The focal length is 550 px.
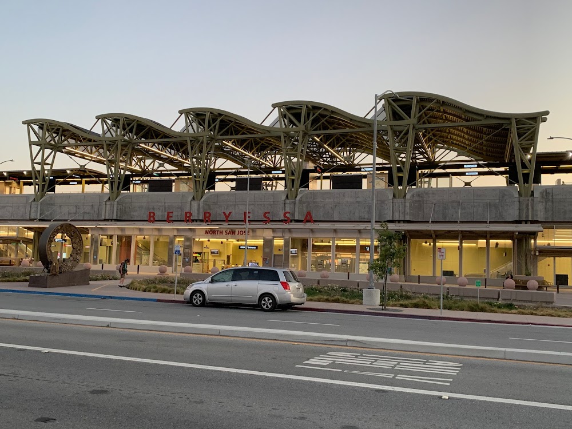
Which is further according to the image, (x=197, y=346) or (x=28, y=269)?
(x=28, y=269)

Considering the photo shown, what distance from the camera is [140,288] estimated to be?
30016 millimetres

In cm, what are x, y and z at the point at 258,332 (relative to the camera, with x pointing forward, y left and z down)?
(1273, 64, 273)

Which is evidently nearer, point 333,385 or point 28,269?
point 333,385

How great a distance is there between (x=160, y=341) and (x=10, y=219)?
2040 inches

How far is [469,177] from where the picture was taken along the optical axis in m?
48.9

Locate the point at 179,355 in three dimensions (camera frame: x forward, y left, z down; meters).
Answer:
(10.09, 1.95, 2.59)

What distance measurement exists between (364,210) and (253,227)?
942cm

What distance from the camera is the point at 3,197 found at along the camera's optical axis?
5747 cm

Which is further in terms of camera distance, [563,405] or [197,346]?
[197,346]

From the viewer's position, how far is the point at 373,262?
24688 millimetres

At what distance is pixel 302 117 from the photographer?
1740 inches

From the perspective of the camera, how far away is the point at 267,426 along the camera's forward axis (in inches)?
237

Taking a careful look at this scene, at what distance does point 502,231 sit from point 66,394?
37.4 m

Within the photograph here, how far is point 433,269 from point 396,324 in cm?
2623

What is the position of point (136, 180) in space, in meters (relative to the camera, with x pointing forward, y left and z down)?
(59.28, 16.07, -3.67)

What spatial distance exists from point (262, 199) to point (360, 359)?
37.9m

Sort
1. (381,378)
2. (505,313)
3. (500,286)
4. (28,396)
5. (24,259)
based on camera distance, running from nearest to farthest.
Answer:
(28,396)
(381,378)
(505,313)
(500,286)
(24,259)

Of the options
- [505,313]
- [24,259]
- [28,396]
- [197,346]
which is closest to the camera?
[28,396]

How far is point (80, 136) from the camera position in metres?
56.4

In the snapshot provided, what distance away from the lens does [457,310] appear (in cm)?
2397

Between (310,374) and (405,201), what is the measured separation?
3537cm

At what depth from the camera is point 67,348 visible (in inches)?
416
